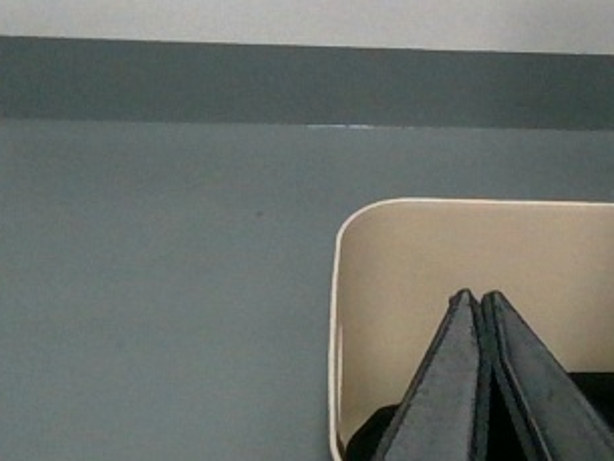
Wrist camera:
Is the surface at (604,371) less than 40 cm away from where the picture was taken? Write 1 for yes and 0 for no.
0

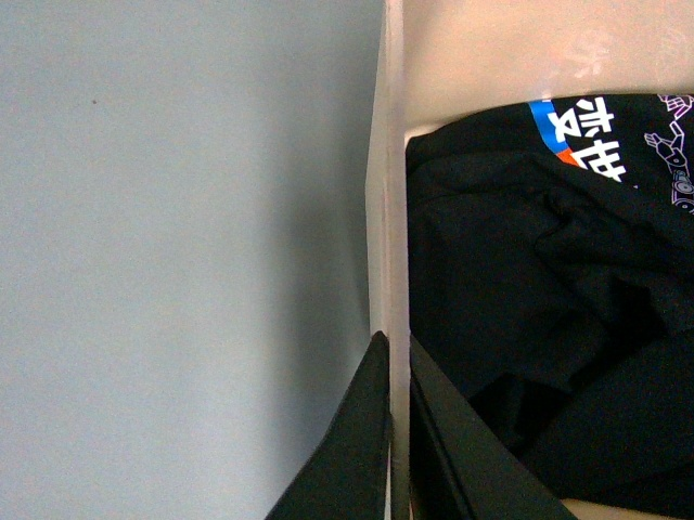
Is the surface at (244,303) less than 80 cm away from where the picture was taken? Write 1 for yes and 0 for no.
1

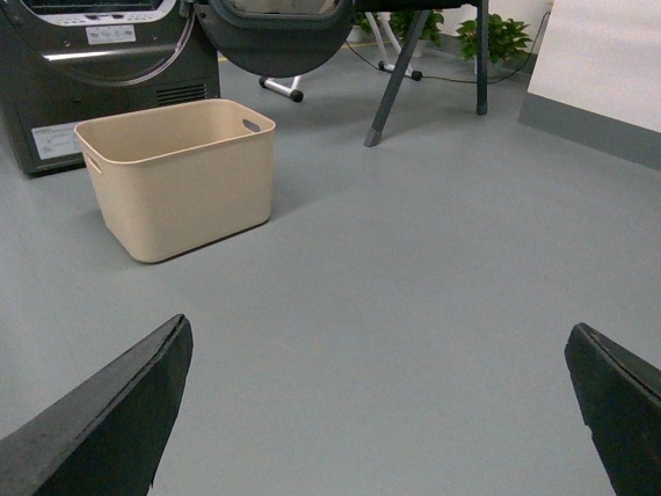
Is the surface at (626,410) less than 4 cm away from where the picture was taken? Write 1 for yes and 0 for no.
0

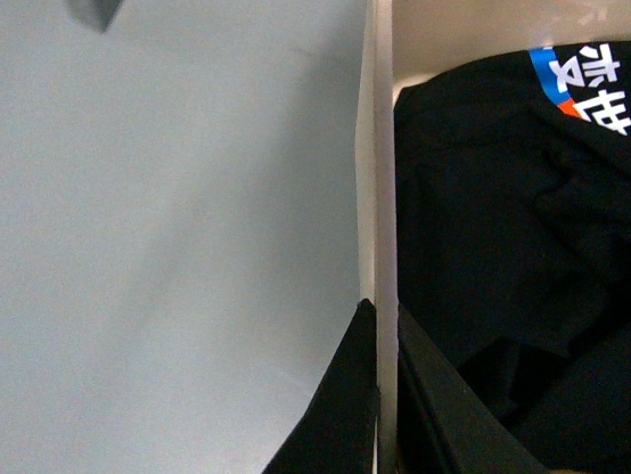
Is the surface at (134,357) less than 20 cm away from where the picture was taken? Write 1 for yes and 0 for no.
0

